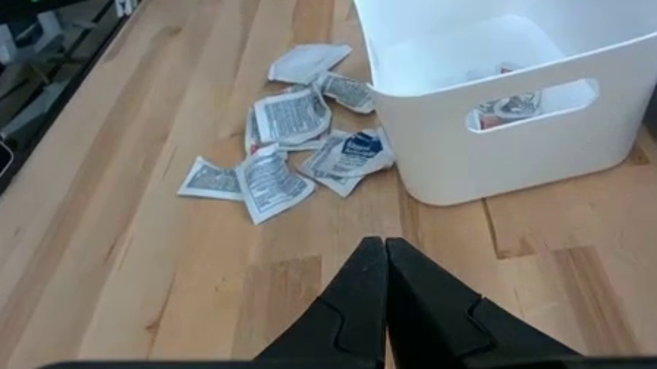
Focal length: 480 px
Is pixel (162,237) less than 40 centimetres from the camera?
yes
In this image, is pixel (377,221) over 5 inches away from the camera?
yes
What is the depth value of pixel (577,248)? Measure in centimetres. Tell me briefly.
The distance from the camera to pixel (577,248) is 21.8 centimetres.
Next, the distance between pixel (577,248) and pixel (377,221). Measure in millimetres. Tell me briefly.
The real-world distance between pixel (577,248) and pixel (377,221) is approximately 101 millimetres.
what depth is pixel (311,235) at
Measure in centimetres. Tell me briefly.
The estimated depth of pixel (311,235) from the camera is 27.2 centimetres.
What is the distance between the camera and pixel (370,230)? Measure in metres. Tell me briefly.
The z-distance from the camera to pixel (370,230) is 0.262 metres.
